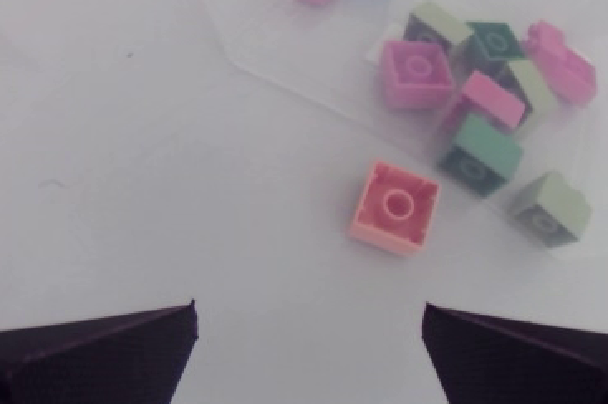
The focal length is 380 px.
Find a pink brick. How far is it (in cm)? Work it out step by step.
Location: (398, 202)
Edges: (361, 197), (429, 222)
Size in the image = sqrt((429 - 361)^2 + (222 - 197)^2) = 72 px
True size: about 3.1 cm
Distance = focal length * true size / size in the image = 380 * 3.1 / 72 = 16.4 cm
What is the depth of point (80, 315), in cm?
15.4
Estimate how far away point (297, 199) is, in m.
0.18
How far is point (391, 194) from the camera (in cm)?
15.7
